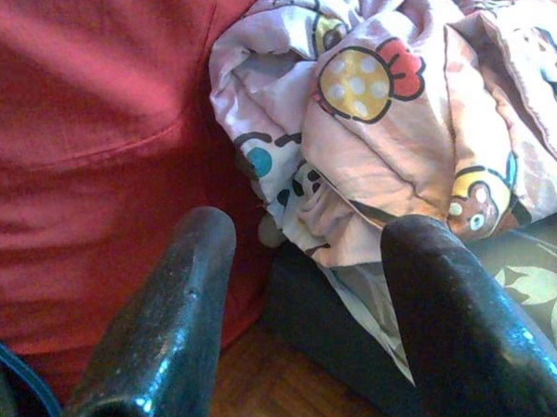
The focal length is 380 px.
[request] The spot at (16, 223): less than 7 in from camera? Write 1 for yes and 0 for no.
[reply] 0
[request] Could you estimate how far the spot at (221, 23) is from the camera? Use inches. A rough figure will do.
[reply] It's 13 in away.
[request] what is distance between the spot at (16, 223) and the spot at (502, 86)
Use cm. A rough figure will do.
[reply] Close to 39 cm.
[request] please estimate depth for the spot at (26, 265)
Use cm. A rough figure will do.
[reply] Its depth is about 30 cm.
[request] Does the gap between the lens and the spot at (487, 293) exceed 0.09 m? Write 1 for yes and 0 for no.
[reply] 0
